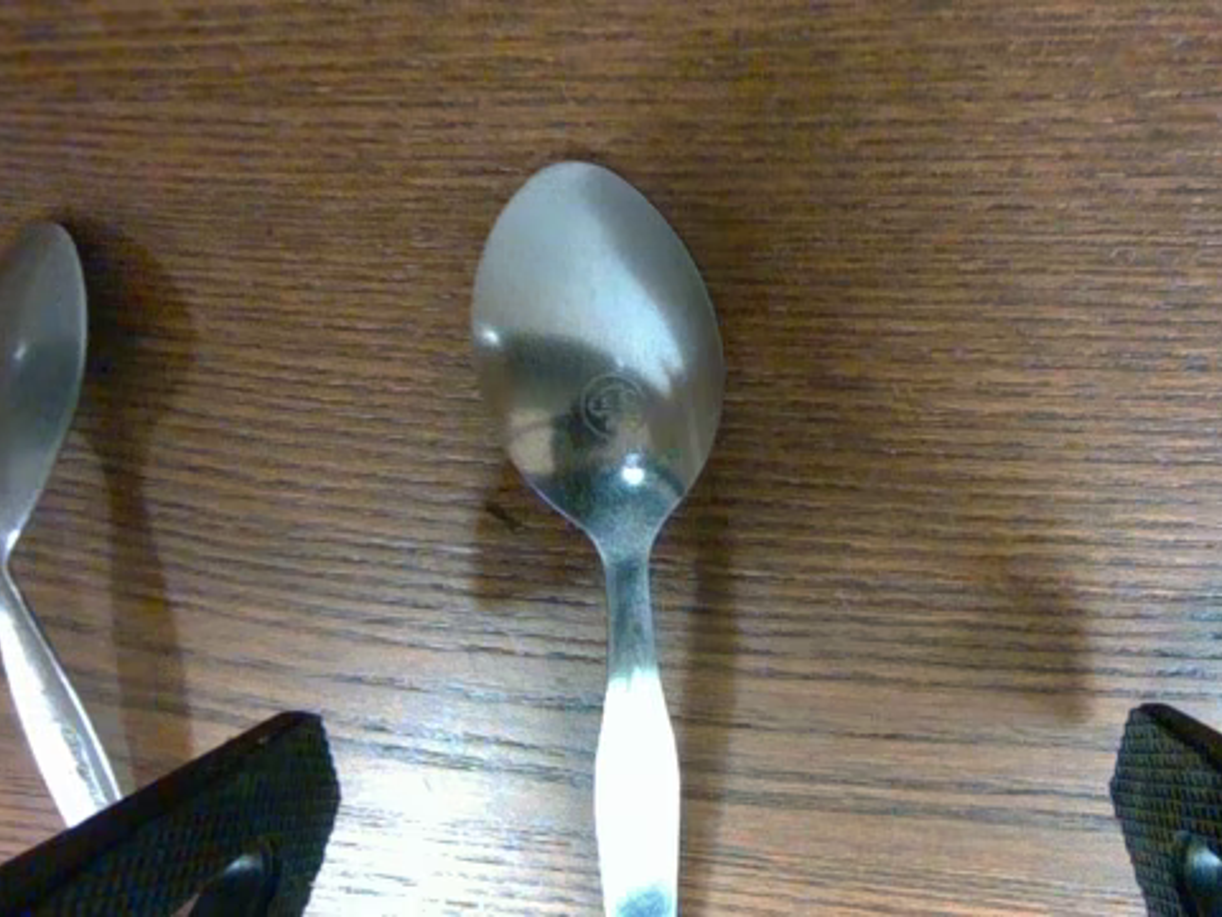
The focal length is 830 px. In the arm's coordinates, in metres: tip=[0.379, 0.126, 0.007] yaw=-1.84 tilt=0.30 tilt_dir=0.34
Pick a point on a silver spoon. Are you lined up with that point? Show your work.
Silver spoon: at (1, 403)
Where the gripper would land: (744, 688)
Offset right in the image: about -0.092 m
Offset up in the image: about 0.037 m
Image right, in the arm's axes = (cos(yaw), sin(yaw)) = (cos(-1.84), sin(-1.84)) = (-0.266, -0.964)
Image up, in the arm's axes = (-sin(yaw), cos(yaw)) = (0.964, -0.266)
Move = offset right * image right + offset up * image up = -0.092 * (-0.266, -0.964) + 0.037 * (0.964, -0.266) = (0.060, 0.079) m
Goal = tip + move = (0.379, 0.126) + (0.060, 0.079) = (0.439, 0.205) m
Length of the move = sqrt(0.060^2 + 0.079^2) = 0.099 m
Lined up (within 0.02 m)? 0.099 >= 0.02, so no
